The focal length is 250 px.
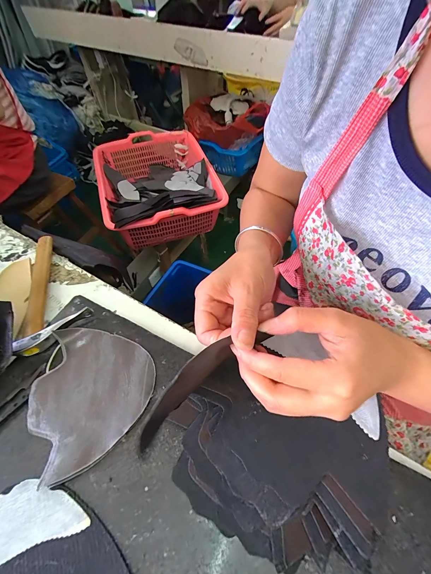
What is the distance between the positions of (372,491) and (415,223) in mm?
218

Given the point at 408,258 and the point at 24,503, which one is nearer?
the point at 408,258

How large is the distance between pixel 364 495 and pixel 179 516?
0.171 meters

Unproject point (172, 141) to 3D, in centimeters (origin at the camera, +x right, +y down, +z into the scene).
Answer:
(-18.4, -63.0, 108.0)

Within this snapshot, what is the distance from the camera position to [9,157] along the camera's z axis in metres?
0.780

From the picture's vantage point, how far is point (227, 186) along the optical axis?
4.785ft

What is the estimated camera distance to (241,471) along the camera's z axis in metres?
0.219

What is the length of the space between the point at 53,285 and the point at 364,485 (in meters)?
0.479

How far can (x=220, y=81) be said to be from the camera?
5.498 ft

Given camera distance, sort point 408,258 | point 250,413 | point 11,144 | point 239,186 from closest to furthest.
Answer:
point 408,258, point 250,413, point 11,144, point 239,186

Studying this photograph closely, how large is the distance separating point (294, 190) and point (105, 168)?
0.907 meters

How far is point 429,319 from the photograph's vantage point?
19.6 centimetres

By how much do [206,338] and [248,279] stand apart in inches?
2.38

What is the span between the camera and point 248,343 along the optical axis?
0.177 meters

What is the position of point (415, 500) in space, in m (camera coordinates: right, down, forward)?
(0.199, 0.212, 0.249)

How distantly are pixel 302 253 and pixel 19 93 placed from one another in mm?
2008

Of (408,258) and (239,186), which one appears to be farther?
(239,186)

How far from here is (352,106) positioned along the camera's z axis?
0.199 metres

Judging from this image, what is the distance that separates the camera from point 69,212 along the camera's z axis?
108.4 centimetres

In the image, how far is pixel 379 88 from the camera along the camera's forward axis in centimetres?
17.6

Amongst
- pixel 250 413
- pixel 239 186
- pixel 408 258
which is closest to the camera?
pixel 408 258

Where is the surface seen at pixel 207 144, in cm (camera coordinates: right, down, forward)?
(-3.9, -72.4, 127.1)

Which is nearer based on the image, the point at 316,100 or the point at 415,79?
the point at 415,79
